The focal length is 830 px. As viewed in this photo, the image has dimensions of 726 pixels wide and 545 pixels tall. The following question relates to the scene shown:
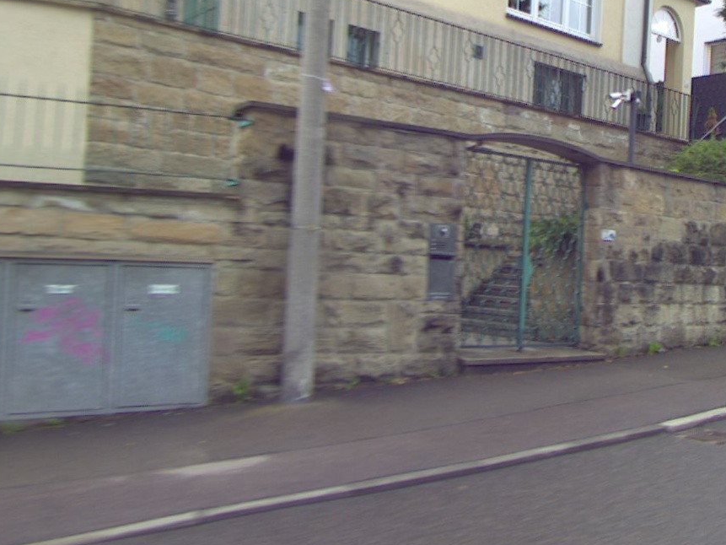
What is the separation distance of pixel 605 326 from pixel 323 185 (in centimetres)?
420

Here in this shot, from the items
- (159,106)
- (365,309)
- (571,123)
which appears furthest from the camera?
(571,123)

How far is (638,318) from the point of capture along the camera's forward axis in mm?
10566

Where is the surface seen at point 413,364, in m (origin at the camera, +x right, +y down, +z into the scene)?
(0.53, 0.92, 8.64)

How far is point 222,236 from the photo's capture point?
25.1ft

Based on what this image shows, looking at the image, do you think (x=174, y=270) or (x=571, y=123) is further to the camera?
(x=571, y=123)

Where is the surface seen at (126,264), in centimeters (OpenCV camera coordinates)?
(-198, -8, 732)

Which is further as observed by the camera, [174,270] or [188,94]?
[188,94]

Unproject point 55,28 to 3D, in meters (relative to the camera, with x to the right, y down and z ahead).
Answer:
(-3.44, -2.65, 9.69)

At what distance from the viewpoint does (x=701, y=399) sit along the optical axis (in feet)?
25.2

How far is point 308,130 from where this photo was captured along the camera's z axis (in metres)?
7.63

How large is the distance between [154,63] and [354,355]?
4.41m

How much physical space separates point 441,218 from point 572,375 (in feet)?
7.03

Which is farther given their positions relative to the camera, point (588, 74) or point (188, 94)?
point (588, 74)

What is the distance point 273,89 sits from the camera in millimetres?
11119

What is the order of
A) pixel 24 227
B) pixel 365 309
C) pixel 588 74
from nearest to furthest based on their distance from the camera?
pixel 24 227 → pixel 365 309 → pixel 588 74

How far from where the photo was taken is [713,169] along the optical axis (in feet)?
38.0

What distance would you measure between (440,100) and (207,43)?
387 centimetres

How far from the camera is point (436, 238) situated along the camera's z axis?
28.7 ft

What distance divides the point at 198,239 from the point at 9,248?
148 centimetres

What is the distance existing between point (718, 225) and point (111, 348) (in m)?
8.54

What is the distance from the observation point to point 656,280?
10.7 meters

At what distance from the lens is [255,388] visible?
788cm
